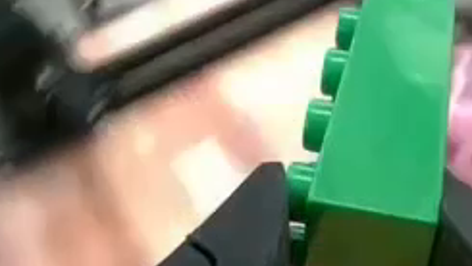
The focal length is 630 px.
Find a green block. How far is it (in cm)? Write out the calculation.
Location: (367, 195)
Endpoints: (320, 153), (443, 168)
Apparent size = √((443 - 320)² + (168 - 153)²) = 124 px
Physical size ≈ 1.9 cm
Depth = focal length × physical size / apparent size = 630 × 1.9 / 124 = 9.7 cm
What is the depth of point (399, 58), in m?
0.115
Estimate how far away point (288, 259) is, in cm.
8.6
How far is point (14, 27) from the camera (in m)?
0.559
